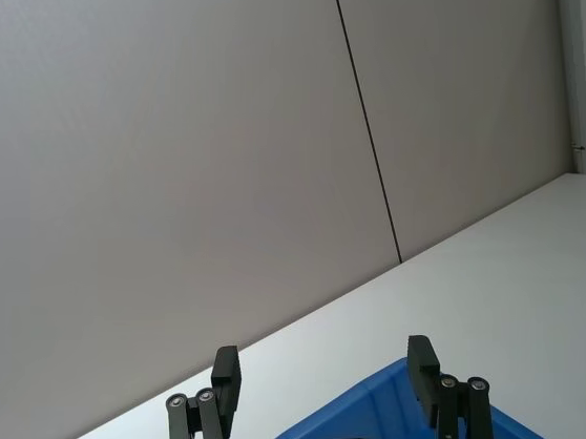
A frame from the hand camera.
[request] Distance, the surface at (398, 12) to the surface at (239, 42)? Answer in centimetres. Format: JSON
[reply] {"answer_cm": 24.3}
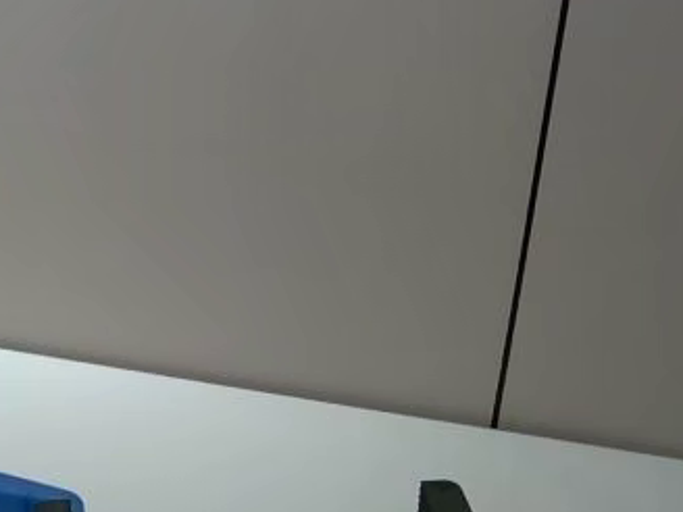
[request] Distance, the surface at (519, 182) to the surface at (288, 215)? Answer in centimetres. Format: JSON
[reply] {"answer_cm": 15.0}
